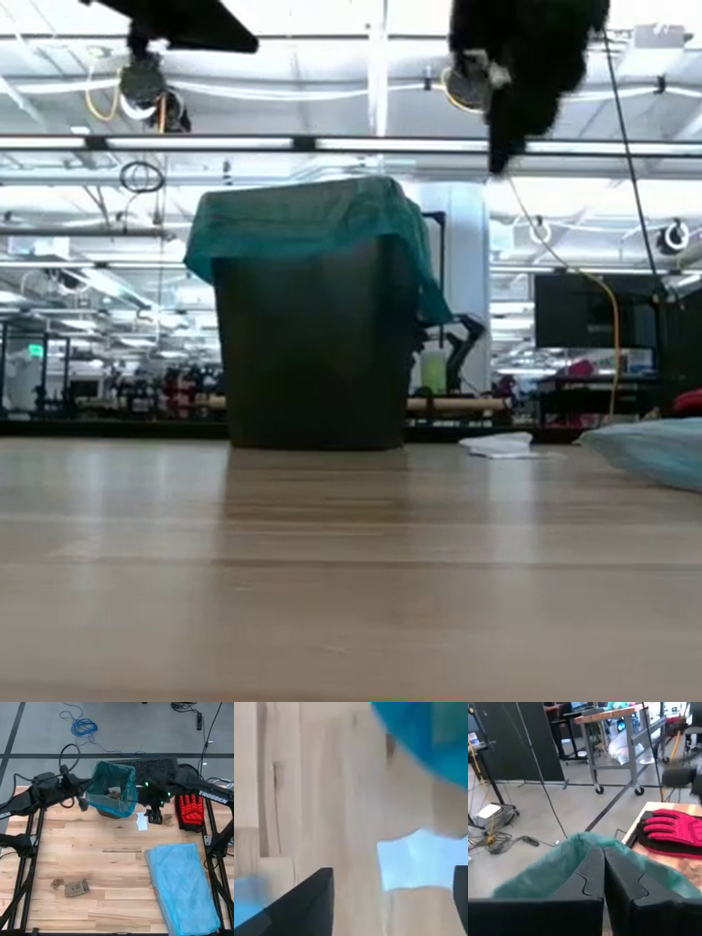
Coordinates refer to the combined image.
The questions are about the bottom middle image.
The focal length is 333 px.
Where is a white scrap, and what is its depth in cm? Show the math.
Location: (431, 858)
Opposite edges: (430, 831), (433, 886)
Apparent span = √((433 − 430)² + (886 − 831)²) = 55 px
True span ≈ 5.5 cm
Depth = focal length × true span / apparent span = 333 × 5.5 / 55 = 33.3 cm
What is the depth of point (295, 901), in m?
0.08
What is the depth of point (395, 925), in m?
0.33
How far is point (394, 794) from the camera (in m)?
0.34
